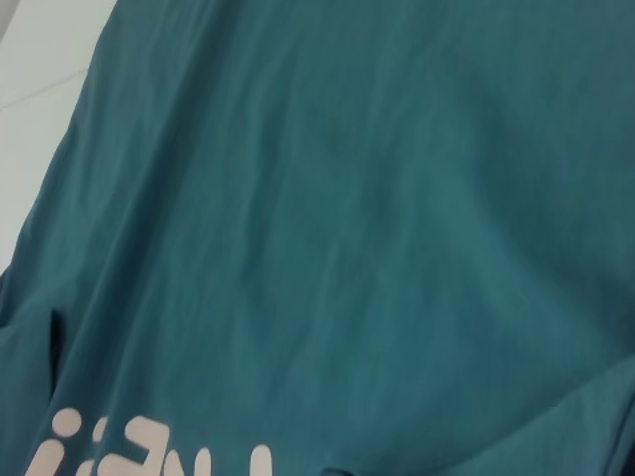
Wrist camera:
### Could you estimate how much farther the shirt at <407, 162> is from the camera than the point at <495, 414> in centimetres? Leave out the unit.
8.1

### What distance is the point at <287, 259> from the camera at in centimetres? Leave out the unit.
36.3

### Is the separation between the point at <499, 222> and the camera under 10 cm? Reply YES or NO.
NO

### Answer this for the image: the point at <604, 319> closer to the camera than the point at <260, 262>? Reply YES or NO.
YES

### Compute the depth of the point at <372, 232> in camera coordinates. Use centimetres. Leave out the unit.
33.1

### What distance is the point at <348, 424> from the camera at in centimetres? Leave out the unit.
29.5

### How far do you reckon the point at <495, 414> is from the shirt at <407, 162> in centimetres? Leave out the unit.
12.0

